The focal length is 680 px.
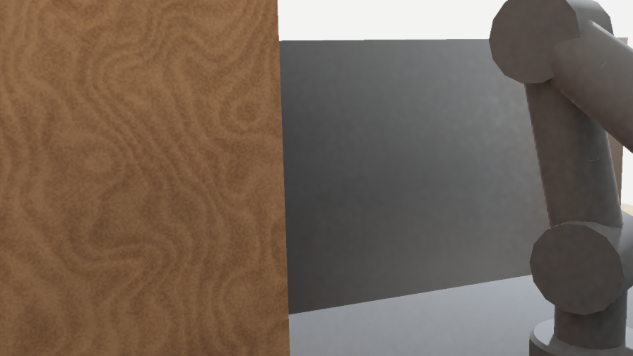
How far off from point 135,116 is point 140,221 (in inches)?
2.10

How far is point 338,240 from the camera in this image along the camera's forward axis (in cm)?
112.8

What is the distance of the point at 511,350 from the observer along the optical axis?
0.720 meters

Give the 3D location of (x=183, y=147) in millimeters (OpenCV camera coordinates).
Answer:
(-69, -16, 351)

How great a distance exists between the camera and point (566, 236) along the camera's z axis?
619 millimetres

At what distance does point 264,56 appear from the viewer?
0.363 m

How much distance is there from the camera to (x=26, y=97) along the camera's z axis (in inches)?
12.45

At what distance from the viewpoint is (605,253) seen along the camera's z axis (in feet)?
1.961

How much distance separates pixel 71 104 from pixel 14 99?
0.081ft

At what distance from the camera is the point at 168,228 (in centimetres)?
35.3

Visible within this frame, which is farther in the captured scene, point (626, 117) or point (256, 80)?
point (626, 117)

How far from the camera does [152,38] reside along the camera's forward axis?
337 millimetres

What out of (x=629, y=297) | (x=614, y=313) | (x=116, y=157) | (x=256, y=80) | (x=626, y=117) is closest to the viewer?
(x=116, y=157)

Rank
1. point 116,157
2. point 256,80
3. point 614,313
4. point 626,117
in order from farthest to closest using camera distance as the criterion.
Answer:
point 614,313 > point 626,117 > point 256,80 > point 116,157

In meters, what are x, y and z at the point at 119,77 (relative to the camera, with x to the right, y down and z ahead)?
(-0.097, -0.049, 0.333)

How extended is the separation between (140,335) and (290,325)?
468mm

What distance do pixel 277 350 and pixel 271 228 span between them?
0.236 ft

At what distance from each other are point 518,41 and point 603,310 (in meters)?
0.261

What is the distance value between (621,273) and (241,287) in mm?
377

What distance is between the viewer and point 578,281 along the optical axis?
617mm

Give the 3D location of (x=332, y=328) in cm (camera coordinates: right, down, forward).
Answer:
(1.9, 17.7, 79.5)

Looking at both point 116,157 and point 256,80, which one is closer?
point 116,157
